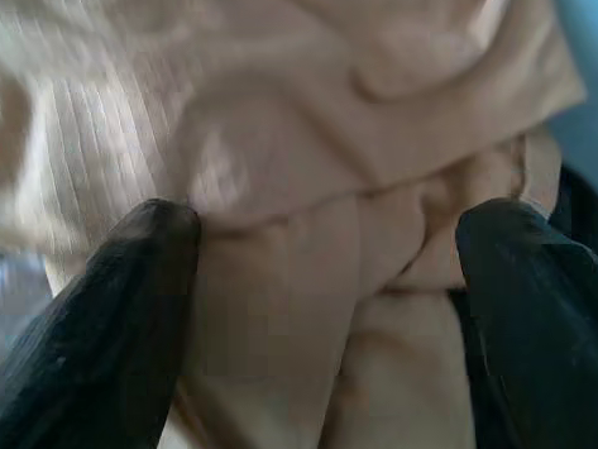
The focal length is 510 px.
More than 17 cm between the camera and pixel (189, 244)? No
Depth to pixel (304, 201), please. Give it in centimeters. 11.2 cm
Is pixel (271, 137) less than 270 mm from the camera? Yes
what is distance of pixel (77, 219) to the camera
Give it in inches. 3.9 in
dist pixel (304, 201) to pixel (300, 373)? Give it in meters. 0.036 m
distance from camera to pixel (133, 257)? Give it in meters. 0.074 m
